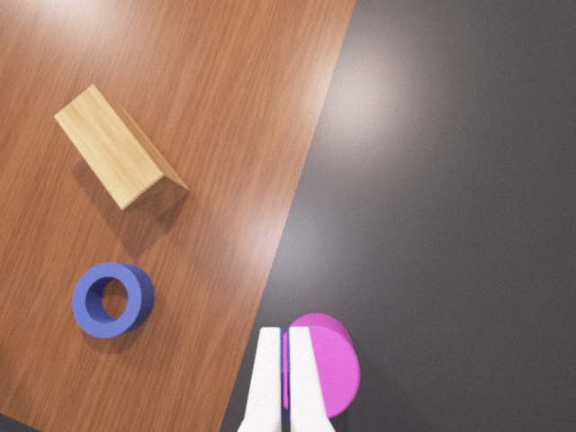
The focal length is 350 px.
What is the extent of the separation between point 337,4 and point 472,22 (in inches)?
4.11

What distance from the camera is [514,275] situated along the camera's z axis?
235 mm

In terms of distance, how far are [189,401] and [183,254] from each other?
10.3 centimetres

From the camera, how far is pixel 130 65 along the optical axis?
29.3 centimetres

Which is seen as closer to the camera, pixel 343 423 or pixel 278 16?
pixel 343 423

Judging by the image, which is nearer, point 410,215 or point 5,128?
point 410,215

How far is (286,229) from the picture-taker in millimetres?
257

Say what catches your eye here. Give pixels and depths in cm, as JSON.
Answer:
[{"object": "block", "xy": [121, 155], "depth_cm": 23.1}, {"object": "cylinder", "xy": [329, 362], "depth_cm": 18.5}]

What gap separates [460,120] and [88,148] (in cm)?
26.1

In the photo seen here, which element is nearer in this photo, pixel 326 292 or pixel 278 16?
pixel 326 292

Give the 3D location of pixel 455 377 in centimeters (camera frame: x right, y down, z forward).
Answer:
(11.0, 10.6, 22.9)

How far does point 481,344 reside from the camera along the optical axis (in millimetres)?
231

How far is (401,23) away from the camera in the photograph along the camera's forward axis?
0.27 meters

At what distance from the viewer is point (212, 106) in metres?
0.28

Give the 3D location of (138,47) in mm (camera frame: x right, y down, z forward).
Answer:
(-126, -142, 295)

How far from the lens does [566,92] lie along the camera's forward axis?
0.25m

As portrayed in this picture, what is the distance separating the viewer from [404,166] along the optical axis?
25.5 centimetres

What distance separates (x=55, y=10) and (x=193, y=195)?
0.22 meters
